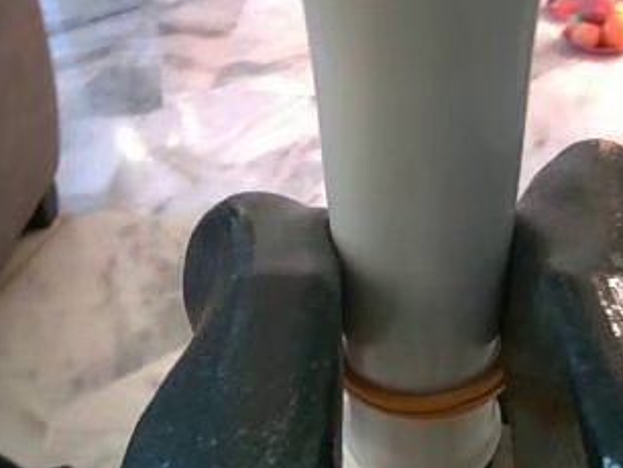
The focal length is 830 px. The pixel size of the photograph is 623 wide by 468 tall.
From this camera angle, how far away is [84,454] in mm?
1050

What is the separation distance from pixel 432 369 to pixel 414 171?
0.026 meters

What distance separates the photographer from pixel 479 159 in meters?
0.081

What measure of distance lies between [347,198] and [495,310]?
0.91 inches

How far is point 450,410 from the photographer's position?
98 millimetres

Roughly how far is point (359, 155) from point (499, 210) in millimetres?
17

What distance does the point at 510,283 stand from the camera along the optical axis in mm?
92

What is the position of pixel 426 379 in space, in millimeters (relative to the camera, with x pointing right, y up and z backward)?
(13, -17, -95)

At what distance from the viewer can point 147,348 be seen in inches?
46.47

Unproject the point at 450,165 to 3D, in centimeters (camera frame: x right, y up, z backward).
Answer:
(1.4, 0.7, -8.0)

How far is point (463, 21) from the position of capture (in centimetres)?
6.9

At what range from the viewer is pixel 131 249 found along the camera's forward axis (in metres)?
1.367

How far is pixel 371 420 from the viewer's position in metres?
0.103

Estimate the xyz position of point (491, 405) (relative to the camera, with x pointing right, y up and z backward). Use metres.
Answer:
(0.023, -0.022, -0.105)

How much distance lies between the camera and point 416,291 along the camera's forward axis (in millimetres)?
88
